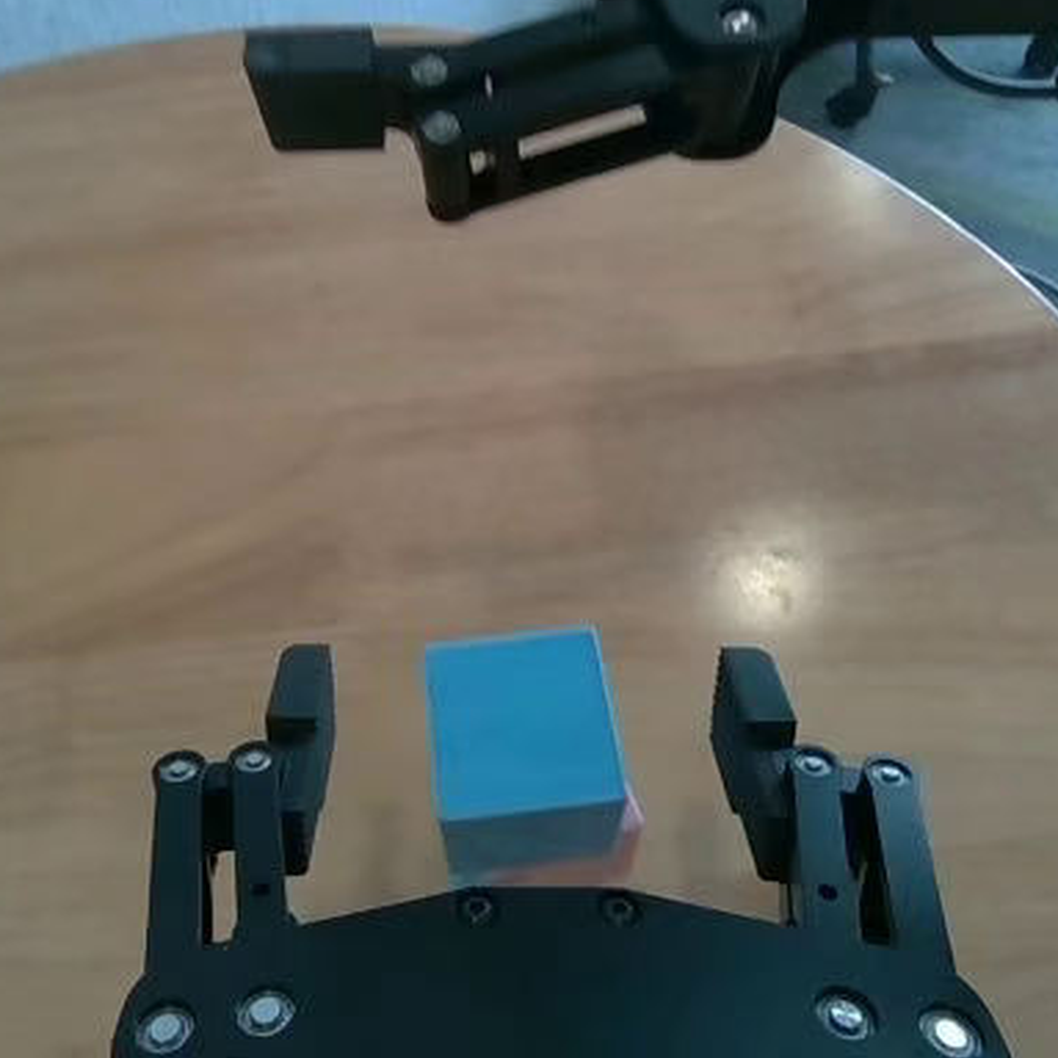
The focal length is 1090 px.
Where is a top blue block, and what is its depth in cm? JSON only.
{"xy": [520, 714], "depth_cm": 17.5}
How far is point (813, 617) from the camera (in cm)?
28.4
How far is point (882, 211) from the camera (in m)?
0.38
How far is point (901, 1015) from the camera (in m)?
0.10
